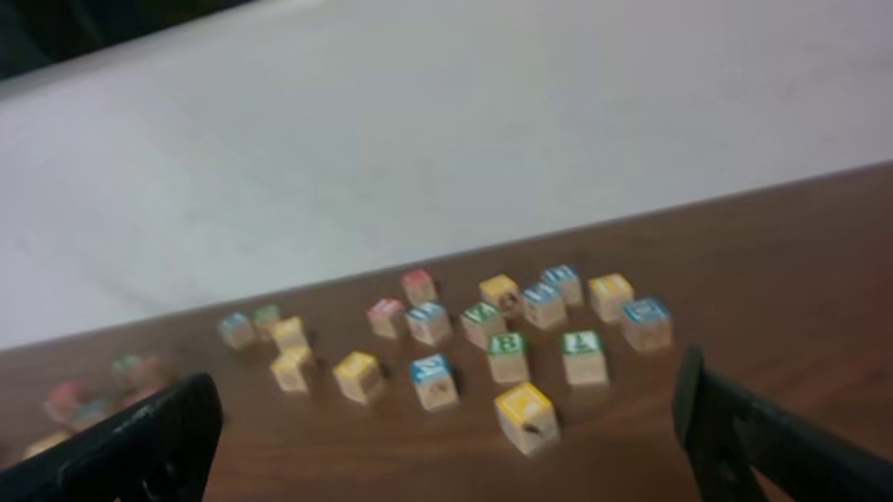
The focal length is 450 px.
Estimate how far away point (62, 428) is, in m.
0.504
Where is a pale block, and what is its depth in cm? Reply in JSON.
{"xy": [611, 292], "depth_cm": 41.2}
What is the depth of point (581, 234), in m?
0.598
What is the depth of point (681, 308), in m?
0.410
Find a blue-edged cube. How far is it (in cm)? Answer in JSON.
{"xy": [433, 375], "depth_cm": 36.9}
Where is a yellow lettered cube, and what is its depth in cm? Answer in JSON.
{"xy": [525, 410], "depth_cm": 30.9}
